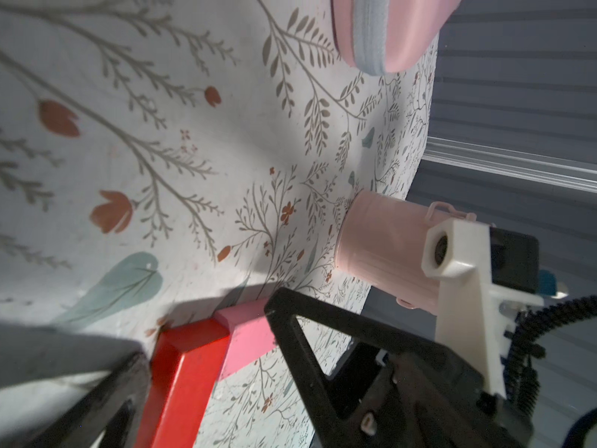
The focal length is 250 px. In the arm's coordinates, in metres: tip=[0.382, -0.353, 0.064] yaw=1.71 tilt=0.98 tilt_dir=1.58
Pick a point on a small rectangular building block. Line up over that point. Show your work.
Small rectangular building block: at (187, 360)
Spot straight below the gripper: (213, 321)
Gap right in the picture ≈ -0.019 m
Gap up in the picture ≈ 0.004 m
Picture right, in the arm's axes = (cos(yaw), sin(yaw)) = (cos(1.71), sin(1.71)) = (-0.139, 0.990)
Picture up, in the arm's axes = (-sin(yaw), cos(yaw)) = (-0.990, -0.139)
Move = gap right × picture right + gap up × picture up = -0.019 × (-0.139, 0.990) + 0.004 × (-0.990, -0.139) = (-0.001, -0.019) m
Goal = tip + move = (0.382, -0.353) + (-0.001, -0.019) = (0.381, -0.372) m
Distance to move = √((-0.001)² + (-0.019)²) = 0.019 m
Already lined up (within 0.02 m)? 0.019 < 0.02, so yes
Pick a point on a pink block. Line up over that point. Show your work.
Pink block: at (252, 341)
Spot straight below the gripper: (213, 321)
Gap right in the picture ≈ 0.015 m
Gap up in the picture ≈ -0.026 m
Picture right, in the arm's axes = (cos(yaw), sin(yaw)) = (cos(1.71), sin(1.71)) = (-0.139, 0.990)
Picture up, in the arm's axes = (-sin(yaw), cos(yaw)) = (-0.990, -0.139)
Move = gap right × picture right + gap up × picture up = 0.015 × (-0.139, 0.990) + (-0.026) × (-0.990, -0.139) = (0.024, 0.018) m
Goal = tip + move = (0.382, -0.353) + (0.024, 0.018) = (0.406, -0.335) m
Distance to move = √(0.024² + 0.018²) = 0.030 m
Already lined up (within 0.02 m)? 0.030 ≥ 0.02, so no
